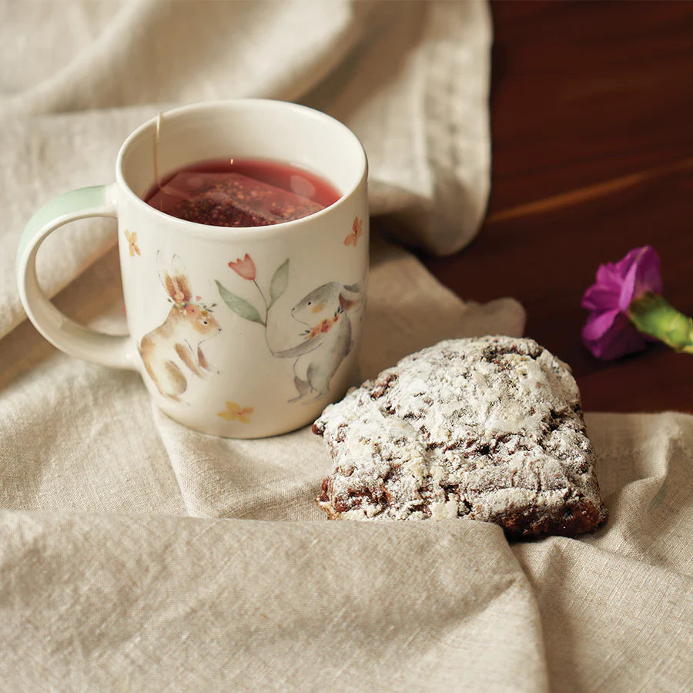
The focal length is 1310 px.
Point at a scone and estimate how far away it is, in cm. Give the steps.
Pixel: (465, 443)
Edges: (313, 429), (590, 445)
Apparent span = √((590 - 313)² + (445 - 429)²) = 277 px
Actual span ≈ 9.4 cm
Distance = focal length · actual span / apparent span = 1310 · 9.4 / 277 = 44.5 cm
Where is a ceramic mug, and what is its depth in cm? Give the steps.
Pixel: (226, 281)
Edges: (220, 435), (232, 102)
Apparent span = √((232 - 220)² + (435 - 102)²) = 333 px
Actual span ≈ 11.8 cm
Distance = focal length · actual span / apparent span = 1310 · 11.8 / 333 = 46.4 cm
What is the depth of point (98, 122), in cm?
58.2
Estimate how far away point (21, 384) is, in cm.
51.8
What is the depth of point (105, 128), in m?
0.581
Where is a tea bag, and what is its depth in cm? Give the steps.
Pixel: (229, 200)
Edges: (154, 194), (323, 208)
Apparent span = √((323 - 154)² + (208 - 194)²) = 170 px
Actual span ≈ 6.1 cm
Distance = focal length · actual span / apparent span = 1310 · 6.1 / 170 = 47.0 cm
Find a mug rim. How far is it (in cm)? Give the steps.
Pixel: (236, 230)
Edges: (115, 177), (367, 165)
Apparent span = √((367 - 115)² + (177 - 165)²) = 252 px
Actual span ≈ 8.4 cm
Distance = focal length · actual span / apparent span = 1310 · 8.4 / 252 = 43.7 cm
